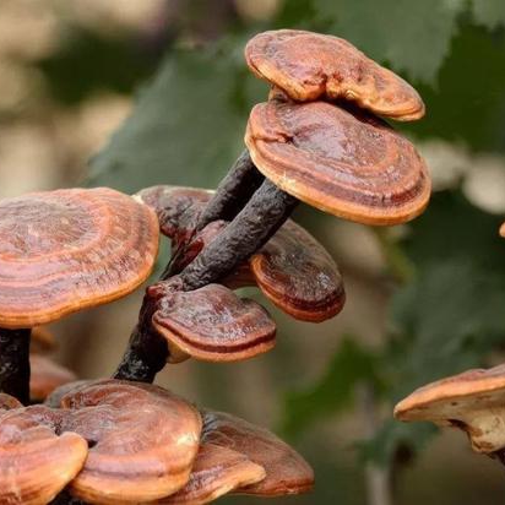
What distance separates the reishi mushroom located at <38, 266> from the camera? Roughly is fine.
Around 27 inches.

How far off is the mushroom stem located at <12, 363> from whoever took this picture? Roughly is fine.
Around 30 inches.

